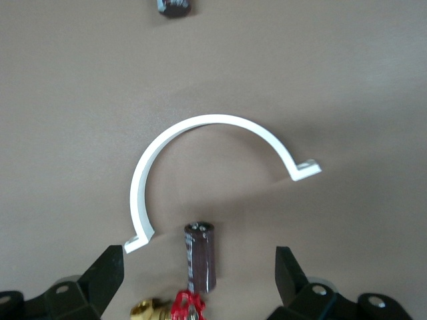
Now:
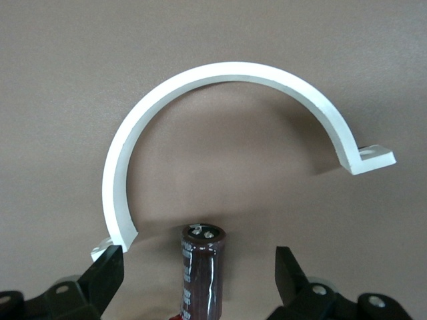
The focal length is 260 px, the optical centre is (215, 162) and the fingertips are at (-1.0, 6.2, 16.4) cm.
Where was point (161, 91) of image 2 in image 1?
[165, 135]
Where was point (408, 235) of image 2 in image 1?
[340, 219]
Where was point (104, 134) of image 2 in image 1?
[128, 164]
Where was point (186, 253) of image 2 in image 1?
[188, 241]
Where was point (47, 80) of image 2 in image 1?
[89, 131]
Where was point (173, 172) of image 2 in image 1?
[176, 187]
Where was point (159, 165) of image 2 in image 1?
[166, 183]
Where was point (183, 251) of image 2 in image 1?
[185, 241]
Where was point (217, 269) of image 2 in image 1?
[210, 251]
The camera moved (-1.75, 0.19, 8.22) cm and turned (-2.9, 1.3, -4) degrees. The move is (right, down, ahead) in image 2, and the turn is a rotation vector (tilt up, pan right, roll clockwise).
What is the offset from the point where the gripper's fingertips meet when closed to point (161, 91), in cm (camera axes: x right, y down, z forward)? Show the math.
In image 1: (165, 135)
Lens distortion: small
Without the rotation = (165, 135) rotated by (2.9, -1.3, 4) degrees = (161, 118)
Shift in y = 118 − 91 = 27 px
Pixels from centre = 118 − 162 = -44 px
Depth = (focal length × move down − pixels from centre × move ahead) / shift = (260 × 0.19 − (-44) × 8.22) / 27 = (49.4 − (-361.68)) / 27 = 411.08 / 27 = 15.2 cm
Right of the camera = (x − centre x) × depth / focal length = (161 − 215) × 15.2 / 260 = -3.2 cm
Down from the camera = (y − centre y) × depth / focal length = (91 − 162) × 15.2 / 260 = -4.2 cm
Offset = (right, down, depth) − fingertips = (-3.2, -4.2, 15.2) − (-1.0, 6.2, 16.4) = (-2.2, -10.4, -1.2) cm
Between the fingers? no
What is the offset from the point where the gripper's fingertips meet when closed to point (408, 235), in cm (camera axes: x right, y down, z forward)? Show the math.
In image 1: (340, 219)
Lens distortion: small
Without the rotation = (340, 219) rotated by (2.9, -1.3, 4) degrees = (328, 213)
Shift in x = 328 − 408 = -80 px
Pixels from centre = 328 − 215 = 113 px
Depth = (focal length × move right − pixels from centre × move ahead) / shift = (260 × (-1.75) − 113 × 8.22) / (-80) = (-455 − 928.86) / (-80) = -1383.86 / (-80) = 17.3 cm
Right of the camera ≈ 13.1 cm
Down from the camera ≈ 4.8 cm
Offset = (right, down, depth) − fingertips = (13.1, 4.8, 17.3) − (-1.0, 6.2, 16.4) = (14.1, -1.4, 0.9) cm
Between the fingers? no
